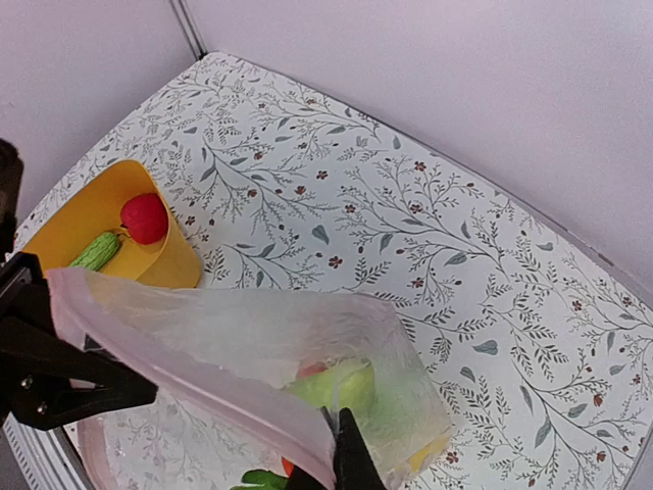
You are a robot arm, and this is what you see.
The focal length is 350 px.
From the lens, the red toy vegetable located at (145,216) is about 442 mm away.
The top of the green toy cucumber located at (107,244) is 41 mm above the work surface.
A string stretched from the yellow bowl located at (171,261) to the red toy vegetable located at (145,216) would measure 119 mm.
